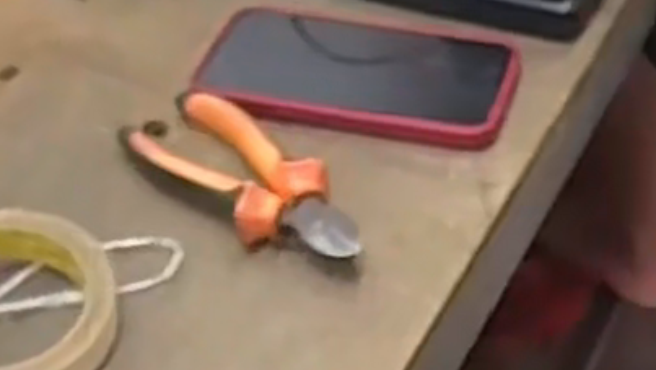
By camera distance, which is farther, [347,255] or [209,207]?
[209,207]

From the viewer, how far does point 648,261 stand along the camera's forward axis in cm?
119.2

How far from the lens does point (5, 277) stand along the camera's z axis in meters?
0.594

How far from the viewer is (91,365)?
20.93 inches

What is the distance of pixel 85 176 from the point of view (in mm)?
620

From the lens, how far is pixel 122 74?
2.229 ft

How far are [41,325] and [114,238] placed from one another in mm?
56

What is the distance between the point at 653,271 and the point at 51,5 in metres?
0.698

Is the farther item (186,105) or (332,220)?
(186,105)

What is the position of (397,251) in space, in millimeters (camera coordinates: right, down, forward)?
(32, 31, 562)

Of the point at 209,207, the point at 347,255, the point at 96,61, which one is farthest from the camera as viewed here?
the point at 96,61

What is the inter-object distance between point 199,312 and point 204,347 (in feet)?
0.077

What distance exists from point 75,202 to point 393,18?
0.213 m

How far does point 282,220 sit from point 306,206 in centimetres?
1.4

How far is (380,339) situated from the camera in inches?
20.91

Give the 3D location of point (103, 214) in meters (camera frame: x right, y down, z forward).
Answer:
(-0.108, 0.014, 0.602)

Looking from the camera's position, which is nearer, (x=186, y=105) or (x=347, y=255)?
(x=347, y=255)

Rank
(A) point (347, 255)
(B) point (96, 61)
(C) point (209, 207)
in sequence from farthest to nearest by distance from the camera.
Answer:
(B) point (96, 61) → (C) point (209, 207) → (A) point (347, 255)

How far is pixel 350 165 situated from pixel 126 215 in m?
0.112

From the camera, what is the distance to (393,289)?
0.549 meters

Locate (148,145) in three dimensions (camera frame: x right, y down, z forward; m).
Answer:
(-0.089, -0.020, 0.618)

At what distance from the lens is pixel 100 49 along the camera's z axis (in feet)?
2.273

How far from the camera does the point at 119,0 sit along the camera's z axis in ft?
2.401
